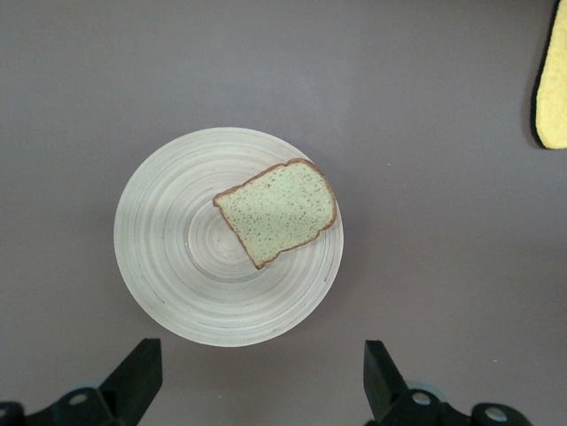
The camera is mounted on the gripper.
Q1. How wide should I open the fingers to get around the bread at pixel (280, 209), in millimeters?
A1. The bread at pixel (280, 209): about 141 mm.

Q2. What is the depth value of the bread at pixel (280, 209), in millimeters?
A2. About 448 mm from the camera.

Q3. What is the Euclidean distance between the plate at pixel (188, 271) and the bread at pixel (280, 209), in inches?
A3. roughly 6.3 in

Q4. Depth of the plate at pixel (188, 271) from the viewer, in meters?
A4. The depth is 0.485 m.

